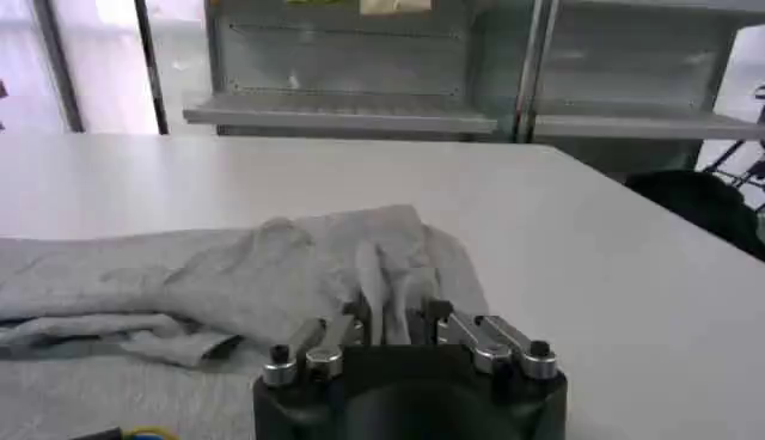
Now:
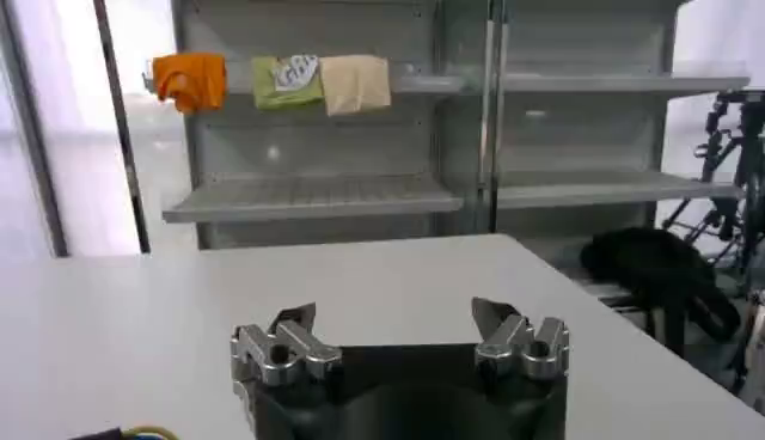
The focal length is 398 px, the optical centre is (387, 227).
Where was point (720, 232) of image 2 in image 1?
[763, 184]
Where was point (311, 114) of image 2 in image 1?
[341, 19]
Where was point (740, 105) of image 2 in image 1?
out of view
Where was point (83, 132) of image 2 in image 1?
[100, 27]
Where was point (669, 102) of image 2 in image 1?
[738, 32]
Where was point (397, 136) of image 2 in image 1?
[431, 52]
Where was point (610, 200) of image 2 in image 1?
[655, 135]
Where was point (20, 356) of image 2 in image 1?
[43, 205]
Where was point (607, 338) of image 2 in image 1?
[670, 239]
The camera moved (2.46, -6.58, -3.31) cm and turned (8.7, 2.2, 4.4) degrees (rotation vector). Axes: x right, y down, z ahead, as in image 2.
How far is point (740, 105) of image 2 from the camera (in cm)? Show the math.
In image 1: out of view, so can't triangulate
Depth ≈ 157.0 cm
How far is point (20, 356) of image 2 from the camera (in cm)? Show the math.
In image 1: (43, 205)
Lens distortion: small
With the camera's turn undone = (43, 205) rotated by (-8.7, -2.2, -4.4) degrees = (14, 294)
Shift in y = 294 - 356 = -62 px
Pixels from centre = 294 - 227 = 67 px
Depth = (focal length · move down - pixels from centre · move ahead) / shift = (398 · (-6.58) - 67 · (-3.31)) / (-62) = (-2618.84 - (-221.77)) / (-62) = -2397.07 / (-62) = 38.7 cm
